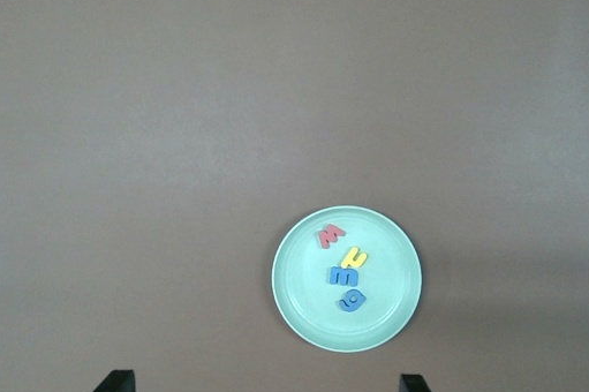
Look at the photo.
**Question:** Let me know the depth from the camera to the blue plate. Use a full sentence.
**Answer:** The distance between the camera and the blue plate comes out to 24.4 inches.

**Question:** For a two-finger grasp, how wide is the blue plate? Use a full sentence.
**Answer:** Measured across, the blue plate comes to 7.9 inches.

